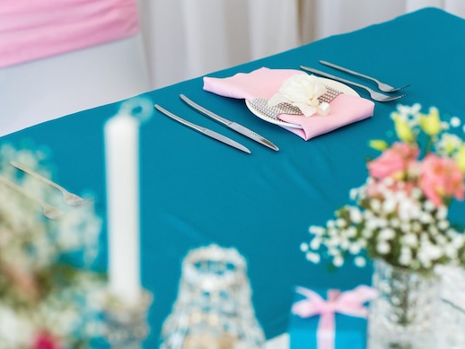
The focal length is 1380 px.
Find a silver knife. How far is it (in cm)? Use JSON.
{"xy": [231, 124], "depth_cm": 222.3}
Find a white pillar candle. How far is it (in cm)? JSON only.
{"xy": [122, 205], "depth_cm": 138.1}
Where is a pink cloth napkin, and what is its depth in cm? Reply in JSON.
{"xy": [272, 85], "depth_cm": 234.5}
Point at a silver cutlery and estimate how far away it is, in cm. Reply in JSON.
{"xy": [347, 82], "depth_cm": 236.5}
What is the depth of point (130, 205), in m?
1.38
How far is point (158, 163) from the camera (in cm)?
213.9
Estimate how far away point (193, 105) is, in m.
2.30
